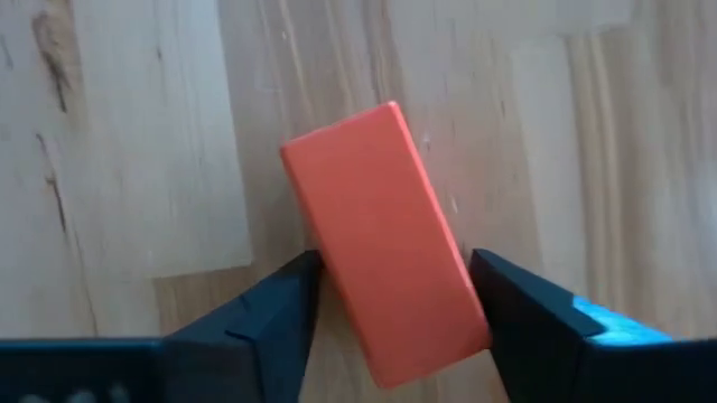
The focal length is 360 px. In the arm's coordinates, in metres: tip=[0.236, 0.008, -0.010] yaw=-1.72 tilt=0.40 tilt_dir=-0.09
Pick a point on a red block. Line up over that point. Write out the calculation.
Red block: pixel (384, 241)
Going straight down, the gripper lands at: (399, 263)
Error right in the picture ~ -0.005 m
Error up in the picture ~ 0.008 m
Picture right, in the arm's axes = (cos(yaw), sin(yaw)) = (cos(-1.72), sin(-1.72)) = (-0.149, -0.989)
Picture up, in the arm's axes = (-sin(yaw), cos(yaw)) = (0.989, -0.149)
Move = error right * picture right + error up * picture up = -0.005 * (-0.149, -0.989) + 0.008 * (0.989, -0.149) = (0.009, 0.004) m
Goal = tip + move = (0.236, 0.008) + (0.009, 0.004) = (0.245, 0.012) m
Distance to move = sqrt(0.009**2 + 0.004**2) = 0.010 m
Lined up already (within 0.02 m)? 0.010 < 0.02, so yes
